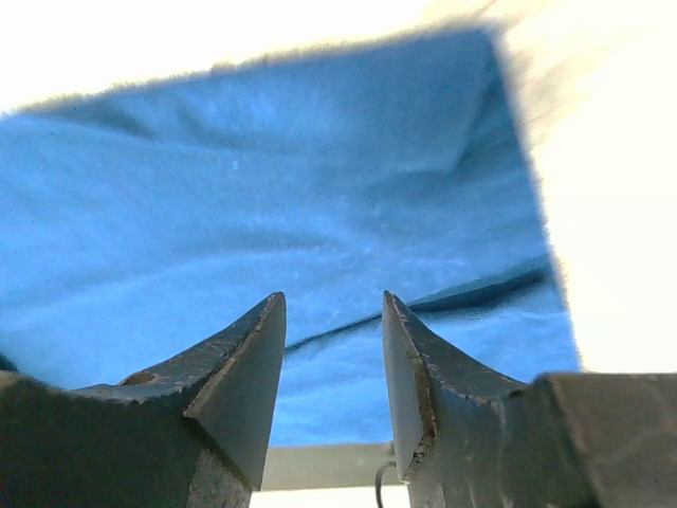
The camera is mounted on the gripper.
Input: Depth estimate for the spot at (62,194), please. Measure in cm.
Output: 19.2 centimetres
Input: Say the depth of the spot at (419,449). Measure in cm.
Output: 7.3 centimetres
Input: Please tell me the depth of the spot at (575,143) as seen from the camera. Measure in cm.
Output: 15.3 centimetres
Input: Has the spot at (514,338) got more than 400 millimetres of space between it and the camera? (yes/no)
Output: no
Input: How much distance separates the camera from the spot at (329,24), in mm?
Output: 133 millimetres
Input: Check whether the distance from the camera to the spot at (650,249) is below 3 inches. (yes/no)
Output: no
